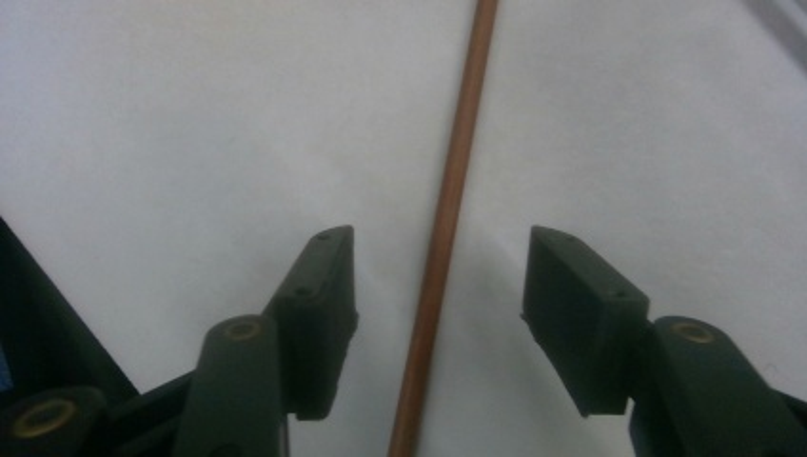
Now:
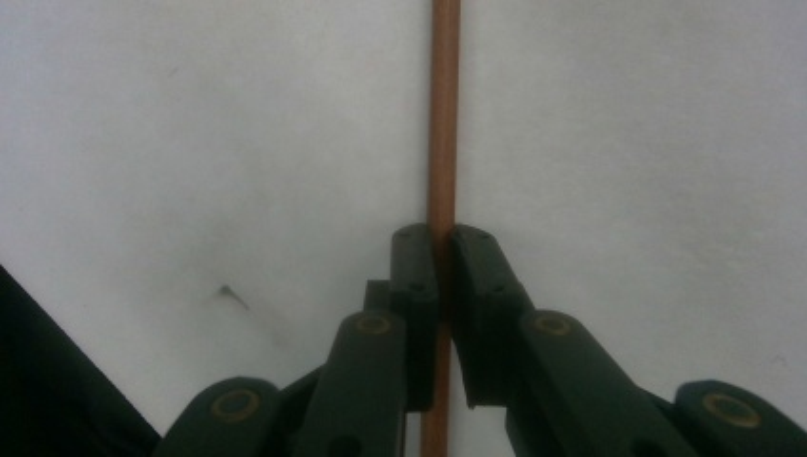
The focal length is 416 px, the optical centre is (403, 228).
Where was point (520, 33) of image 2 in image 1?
[505, 101]
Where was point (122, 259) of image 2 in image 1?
[175, 300]
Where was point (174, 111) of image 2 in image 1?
[227, 172]
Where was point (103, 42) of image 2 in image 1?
[175, 122]
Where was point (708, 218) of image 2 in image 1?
[681, 241]
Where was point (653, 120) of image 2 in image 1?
[621, 163]
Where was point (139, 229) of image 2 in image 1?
[192, 272]
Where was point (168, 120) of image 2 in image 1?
[222, 180]
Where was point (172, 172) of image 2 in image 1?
[223, 222]
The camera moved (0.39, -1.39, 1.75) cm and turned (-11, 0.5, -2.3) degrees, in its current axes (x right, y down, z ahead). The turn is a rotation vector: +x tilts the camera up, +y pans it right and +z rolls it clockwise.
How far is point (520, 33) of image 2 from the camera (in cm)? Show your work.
Match in image 1: (505, 101)
Lens distortion: small
Corrected for the turn = (505, 101) rotated by (11, -0.5, 2.3) degrees = (516, 12)
Parallax in y = 12 - 33 = -21 px
Pixels from centre = 12 - 228 = -216 px
Depth = (focal length × move down - pixels from centre × move ahead) / parallax = (416 × (-1.39) - (-216) × 1.75) / (-21) = (-578.24 - (-378)) / (-21) = -200.24 / (-21) = 9.5 cm
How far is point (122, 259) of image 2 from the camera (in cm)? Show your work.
Match in image 1: (175, 300)
Lens distortion: small
Corrected for the turn = (175, 300) rotated by (11, -0.5, 2.3) degrees = (172, 210)
Parallax in x = 172 - 122 = 50 px
Pixels from centre = 172 - 403 = -231 px
Depth = (focal length × move right - pixels from centre × move ahead) / parallax = (416 × 0.39 - (-231) × 1.75) / 50 = (162.24 - (-404.25)) / 50 = 566.49 / 50 = 11.3 cm
